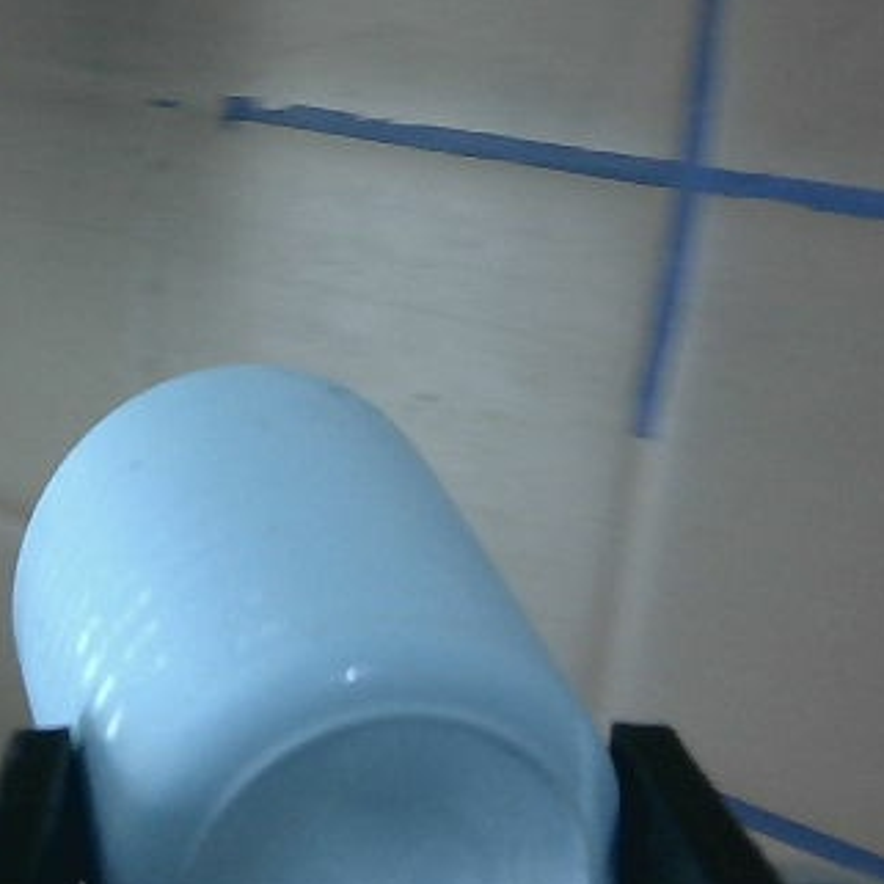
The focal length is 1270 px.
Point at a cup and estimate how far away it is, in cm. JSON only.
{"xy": [345, 761], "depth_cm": 12.6}
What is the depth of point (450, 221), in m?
0.525
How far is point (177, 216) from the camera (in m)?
0.602
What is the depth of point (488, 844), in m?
0.131
